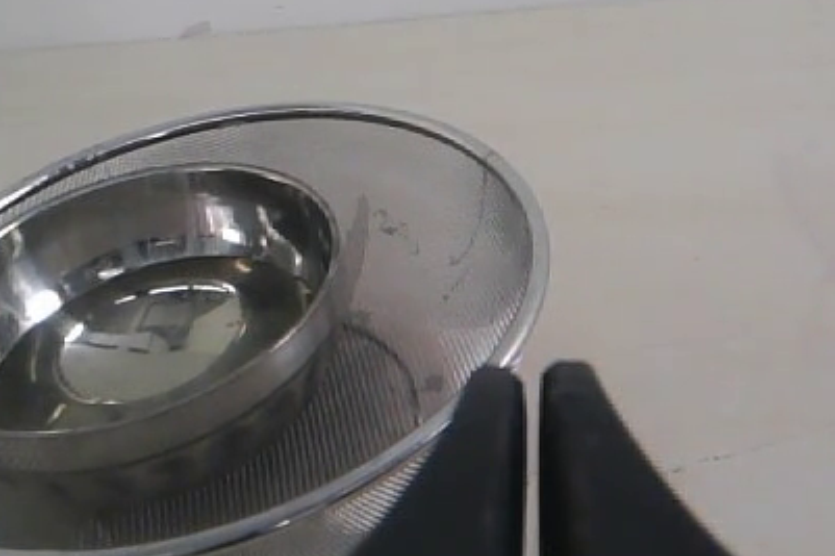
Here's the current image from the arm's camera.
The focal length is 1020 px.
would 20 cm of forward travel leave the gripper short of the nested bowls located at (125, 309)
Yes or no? yes
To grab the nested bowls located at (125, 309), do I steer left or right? left
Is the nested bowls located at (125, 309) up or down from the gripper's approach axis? down
